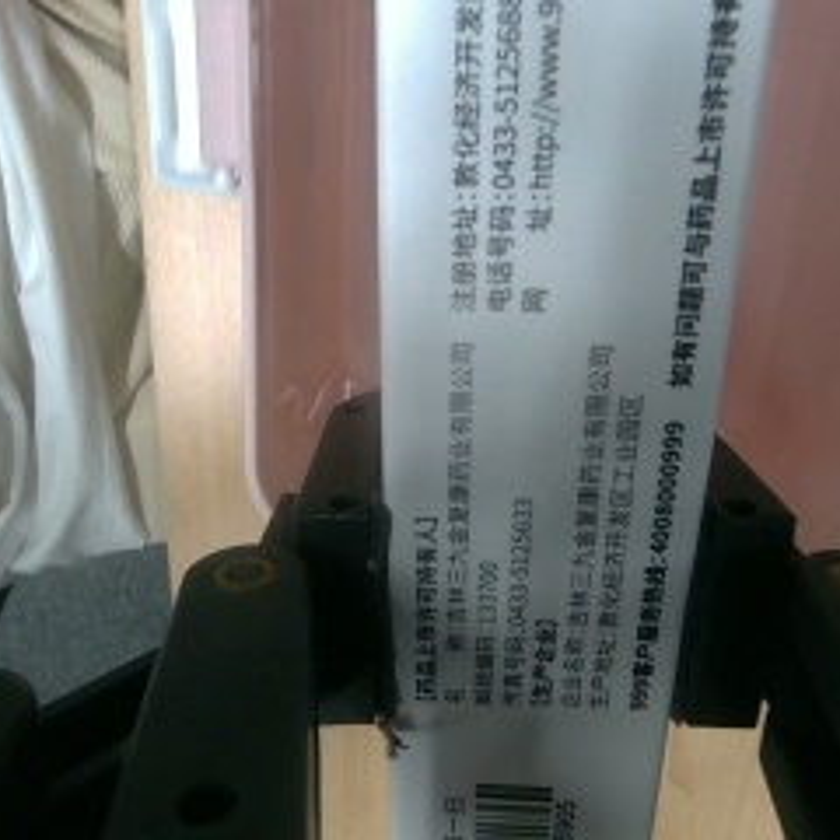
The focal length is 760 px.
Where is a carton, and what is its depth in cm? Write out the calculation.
Location: (568, 316)
Opposite edges: (383, 420), (715, 420)
Size in the image = 715 - 383 = 332 px
Physical size ≈ 3.0 cm
Depth = focal length * physical size / size in the image = 760 * 3.0 / 332 = 6.9 cm
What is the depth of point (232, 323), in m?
0.298
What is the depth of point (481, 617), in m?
0.078
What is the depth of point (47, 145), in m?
0.283
